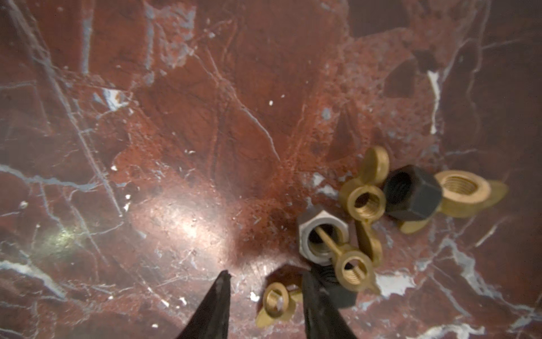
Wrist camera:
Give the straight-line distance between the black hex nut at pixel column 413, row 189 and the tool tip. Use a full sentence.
From the end effector fingertips to the black hex nut at pixel column 413, row 189 it is 0.075 meters.
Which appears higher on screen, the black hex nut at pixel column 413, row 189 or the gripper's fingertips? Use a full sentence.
The black hex nut at pixel column 413, row 189 is higher in the shot.
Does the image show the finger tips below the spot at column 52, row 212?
Yes.
